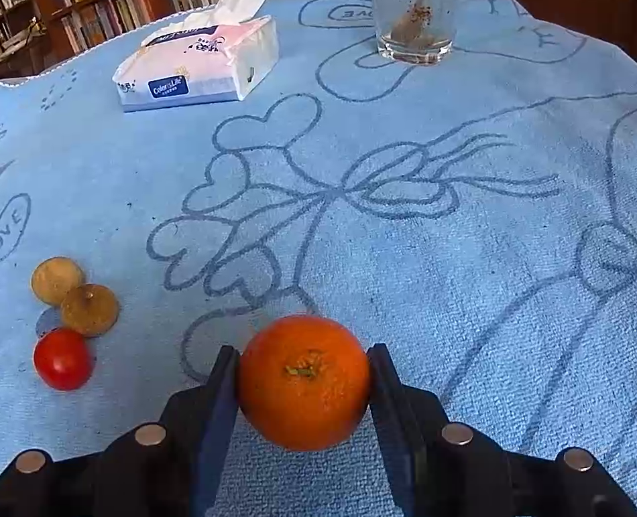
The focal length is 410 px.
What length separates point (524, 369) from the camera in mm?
132

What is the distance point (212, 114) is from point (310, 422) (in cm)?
25.5

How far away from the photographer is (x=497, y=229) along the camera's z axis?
0.585 feet

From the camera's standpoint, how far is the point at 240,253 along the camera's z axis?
0.639ft

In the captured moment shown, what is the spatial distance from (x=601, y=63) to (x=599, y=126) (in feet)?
0.318

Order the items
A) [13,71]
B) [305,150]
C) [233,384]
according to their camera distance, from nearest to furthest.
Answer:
1. [233,384]
2. [305,150]
3. [13,71]

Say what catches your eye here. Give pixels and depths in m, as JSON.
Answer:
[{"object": "red tomato", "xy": [61, 359], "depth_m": 0.147}]

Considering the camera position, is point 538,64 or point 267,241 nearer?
point 267,241

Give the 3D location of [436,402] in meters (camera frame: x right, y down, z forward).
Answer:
(0.027, 0.033, 0.088)

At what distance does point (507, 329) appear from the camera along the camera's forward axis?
14.5 centimetres

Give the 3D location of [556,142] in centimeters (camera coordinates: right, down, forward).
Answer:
(14.0, -6.7, 20.7)

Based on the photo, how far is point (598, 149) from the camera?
191 mm

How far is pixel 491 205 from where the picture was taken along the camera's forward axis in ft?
0.618

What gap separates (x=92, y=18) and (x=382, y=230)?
1.994 m

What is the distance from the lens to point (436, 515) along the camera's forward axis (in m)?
0.063

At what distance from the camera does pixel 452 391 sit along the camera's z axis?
0.437 feet

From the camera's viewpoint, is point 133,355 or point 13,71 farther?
point 13,71

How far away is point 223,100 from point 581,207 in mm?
258
